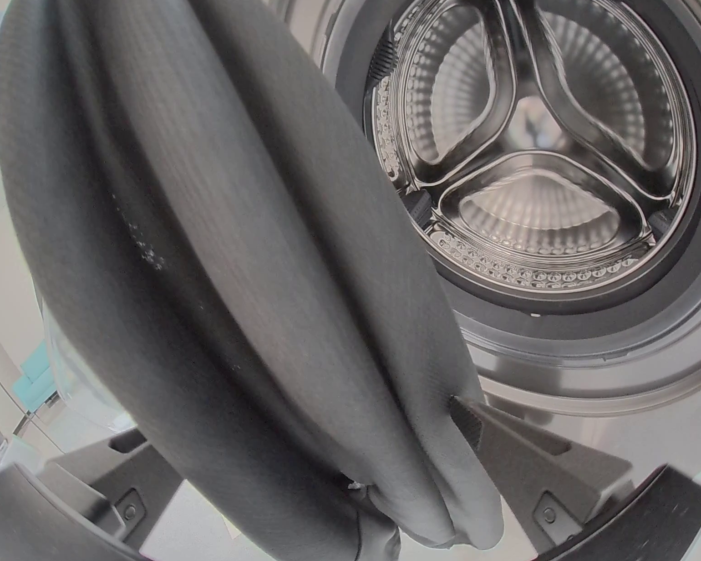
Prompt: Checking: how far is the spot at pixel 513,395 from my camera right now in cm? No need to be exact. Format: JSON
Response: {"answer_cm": 21}

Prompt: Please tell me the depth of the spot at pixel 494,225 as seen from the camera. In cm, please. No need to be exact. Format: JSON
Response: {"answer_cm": 43}

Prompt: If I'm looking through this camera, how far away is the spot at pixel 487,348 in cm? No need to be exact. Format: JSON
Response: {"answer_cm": 21}

